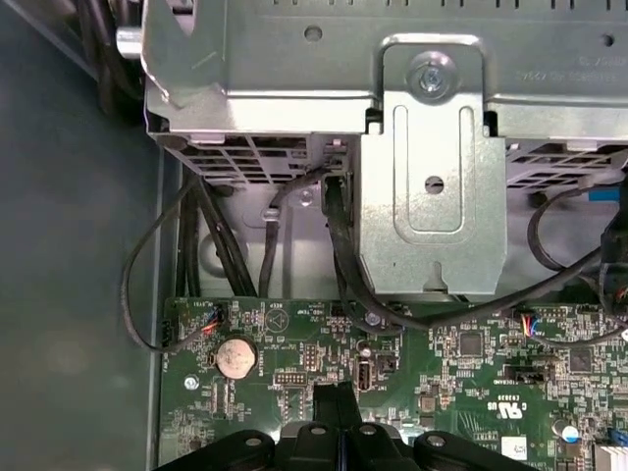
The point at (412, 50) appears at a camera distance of 13 centimetres.
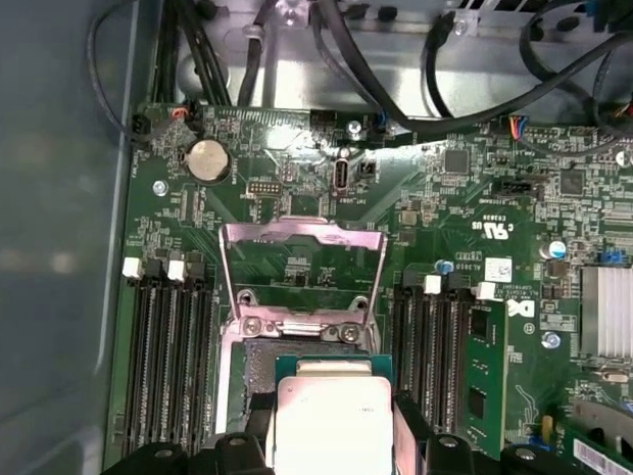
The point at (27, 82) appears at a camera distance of 13 centimetres.
